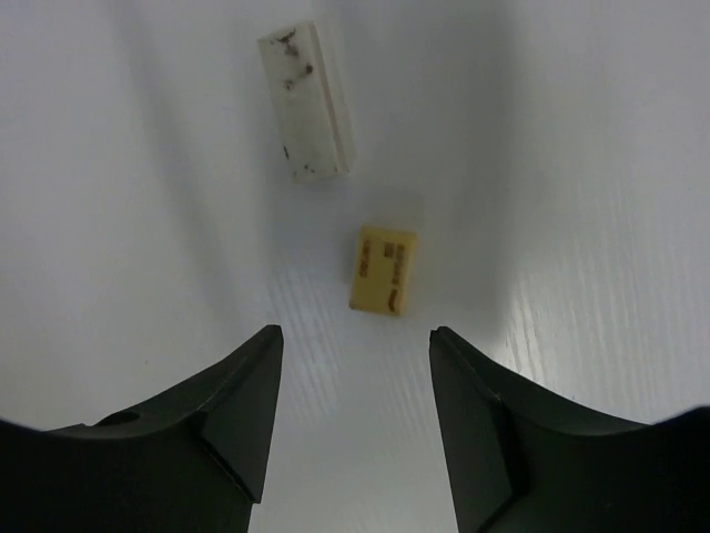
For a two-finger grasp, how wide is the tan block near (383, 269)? 0.8 inches.
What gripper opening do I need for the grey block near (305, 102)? 1.1 inches.
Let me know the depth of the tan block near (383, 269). 6.6 inches.
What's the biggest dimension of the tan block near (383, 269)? 1.3 inches.
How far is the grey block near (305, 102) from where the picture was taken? 6.3 inches.
